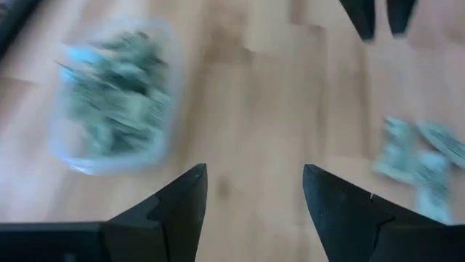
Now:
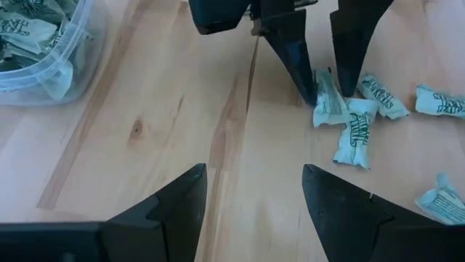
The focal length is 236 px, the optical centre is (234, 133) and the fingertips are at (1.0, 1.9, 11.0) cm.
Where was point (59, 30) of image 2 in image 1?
[151, 102]
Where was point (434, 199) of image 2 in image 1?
out of view
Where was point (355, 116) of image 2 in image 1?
[430, 171]
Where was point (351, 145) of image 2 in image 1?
[433, 203]
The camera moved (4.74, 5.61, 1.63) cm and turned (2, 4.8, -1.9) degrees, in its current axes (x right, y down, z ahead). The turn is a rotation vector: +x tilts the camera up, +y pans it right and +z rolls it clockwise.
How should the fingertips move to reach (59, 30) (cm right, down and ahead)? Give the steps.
Same point in image 1: (151, 102)
Lens distortion: small
With the camera's turn undone = (151, 102) rotated by (-2, -4.8, 1.9) degrees = (129, 106)
Parallax in y = 106 - 30 = 76 px
Pixels from centre = 106 - 133 = -27 px
Depth = (focal length * move down - pixels from centre * move ahead) / parallax = (236 * 5.61 - (-27) * 1.63) / 76 = (1323.96 - (-44.01)) / 76 = 1367.97 / 76 = 18.0 cm
Right of the camera ≈ -13.6 cm
Down from the camera ≈ -7.9 cm
Offset = (right, down, depth) - fingertips = (-13.6, -7.9, 18.0) - (1.0, 1.9, 11.0) = (-14.6, -9.8, 7.0) cm
Is that point where the fingertips would close? no
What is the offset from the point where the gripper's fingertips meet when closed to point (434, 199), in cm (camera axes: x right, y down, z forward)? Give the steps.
Same point in image 1: out of view, so can't triangulate
Depth by eye ≈ 15.9 cm
Right of the camera ≈ 13.7 cm
Down from the camera ≈ 4.5 cm
Offset = (right, down, depth) - fingertips = (13.7, 4.5, 15.9) - (1.0, 1.9, 11.0) = (12.7, 2.6, 4.9) cm
Is that point where the fingertips would close? no
